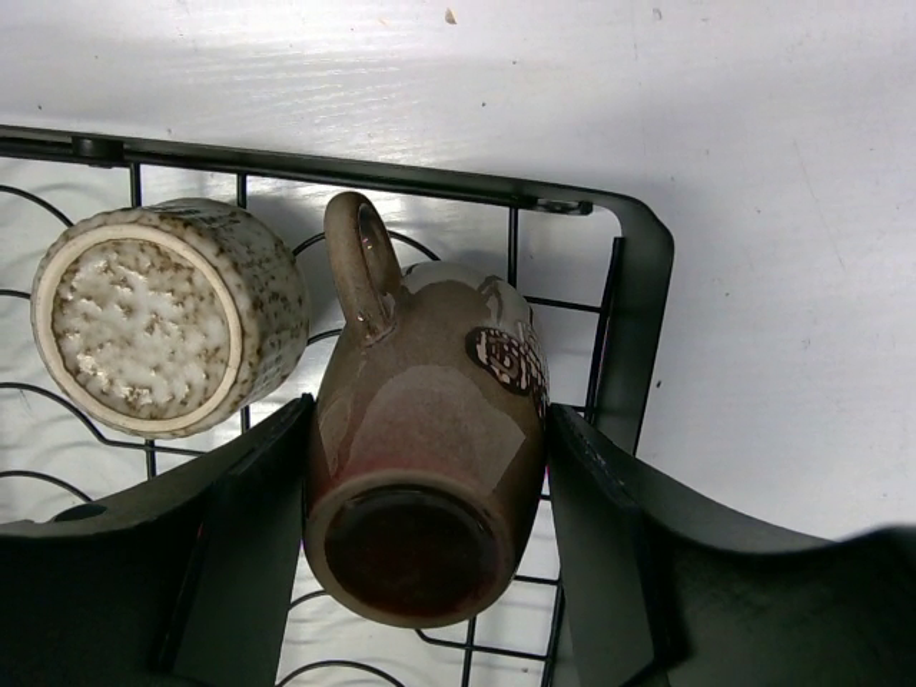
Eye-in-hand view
Along its longest axis, how long is the brown mug?
About 3.6 inches, I think.
How wide do my fingers need to spread to hold the brown mug?
It measures about 2.1 inches.
Which is closer to the camera if you compare the rack and the brown mug?
Going with the brown mug.
